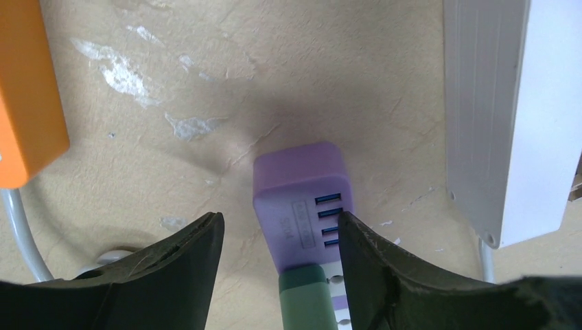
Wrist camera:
**how far apart the white power strip at (512, 117) and the orange power strip at (25, 103)
I need it in centimetres. Format: JSON**
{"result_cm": 18.8}

**What distance is the orange power strip at (25, 103) from the camera at (centimetres)? Format: JSON**
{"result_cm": 11.6}

**Which is closer: the white power strip at (512, 117), the point at (327, 17)? Format: JSON**
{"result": "white power strip at (512, 117)"}

**What's the range from the camera to the point at (561, 232) (centimetres)? Format: JSON**
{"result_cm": 21.8}

**Which has the lower depth value, the point at (170, 45) or the point at (51, 267)? Format: JSON**
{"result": "point at (170, 45)"}

**How far is the point at (327, 17) located from the point at (51, 267) (centimetres)? Format: JSON**
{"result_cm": 23.2}

**How far back from the lens is the point at (134, 140) (centimetres)? Format: JSON**
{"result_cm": 15.2}

